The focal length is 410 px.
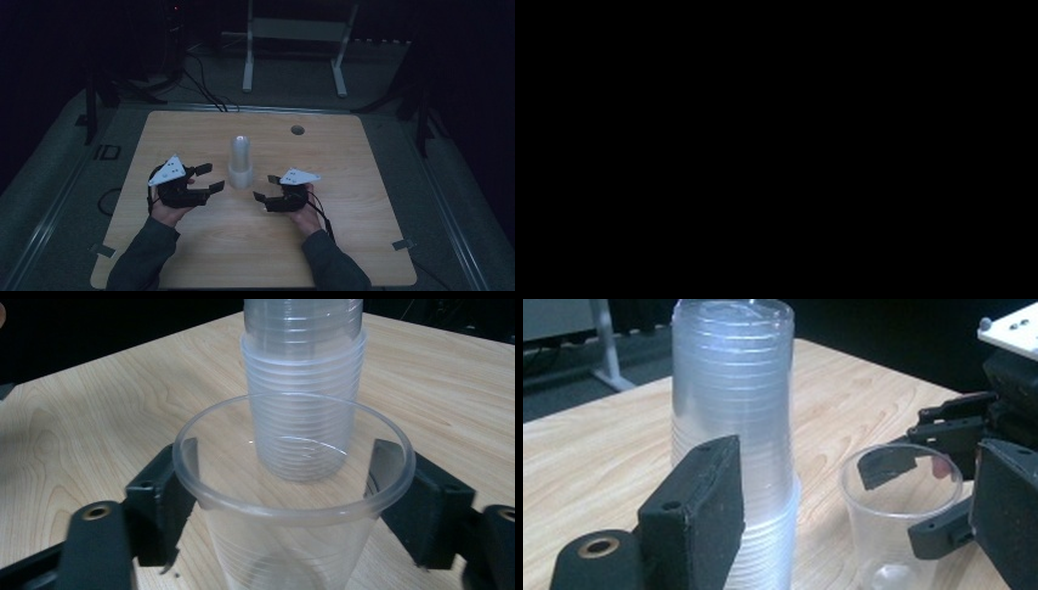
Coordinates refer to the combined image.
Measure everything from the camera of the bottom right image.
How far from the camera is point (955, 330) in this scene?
37.31 inches

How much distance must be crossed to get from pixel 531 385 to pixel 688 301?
6.227 ft

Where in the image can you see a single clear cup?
(897,518)

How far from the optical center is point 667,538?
73mm

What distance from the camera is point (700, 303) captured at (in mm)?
178

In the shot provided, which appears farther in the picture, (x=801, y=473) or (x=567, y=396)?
(x=567, y=396)

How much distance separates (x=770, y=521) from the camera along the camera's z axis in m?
0.204

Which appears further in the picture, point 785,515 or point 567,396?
point 567,396

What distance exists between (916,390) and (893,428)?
0.423ft

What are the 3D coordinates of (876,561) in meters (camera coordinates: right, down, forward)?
(0.057, 0.069, 0.237)

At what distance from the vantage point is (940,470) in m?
0.245

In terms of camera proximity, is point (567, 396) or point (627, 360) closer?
point (567, 396)

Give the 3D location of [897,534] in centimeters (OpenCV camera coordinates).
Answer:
(6.3, 4.8, 21.5)

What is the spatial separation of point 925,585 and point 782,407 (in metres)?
0.148

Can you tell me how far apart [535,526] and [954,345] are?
3.058ft

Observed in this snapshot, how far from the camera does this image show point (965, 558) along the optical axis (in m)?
0.304

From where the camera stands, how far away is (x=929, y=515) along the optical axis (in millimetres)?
202

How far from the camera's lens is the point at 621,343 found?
2279 millimetres
